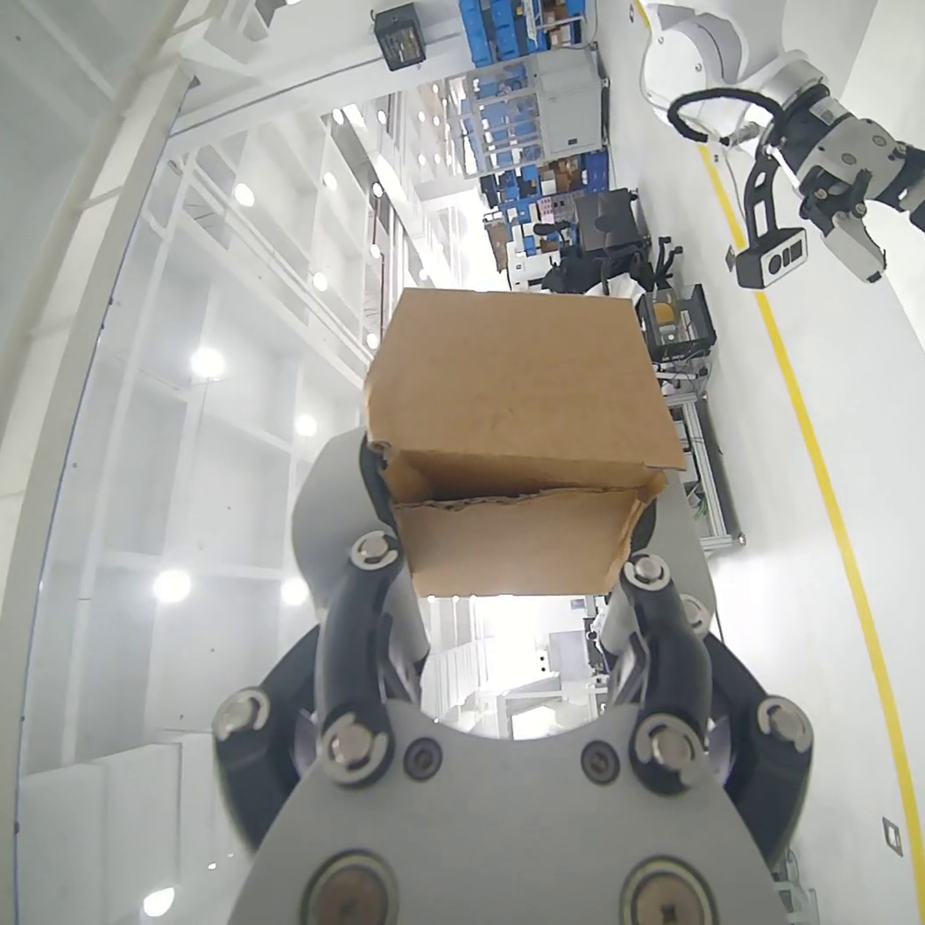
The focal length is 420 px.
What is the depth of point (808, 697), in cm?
221.2
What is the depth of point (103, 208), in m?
4.320
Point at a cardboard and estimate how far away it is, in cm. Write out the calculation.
Position in the image: (519, 422)
Edge pixels: (371, 443), (677, 438)
Size in the image = √((677 − 371)² + (443 − 438)²) = 306 px
Physical size ≈ 7.3 cm
Distance from the camera = focal length × physical size / size in the image = 420 × 7.3 / 306 = 10.0 cm
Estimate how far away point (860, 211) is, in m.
0.285
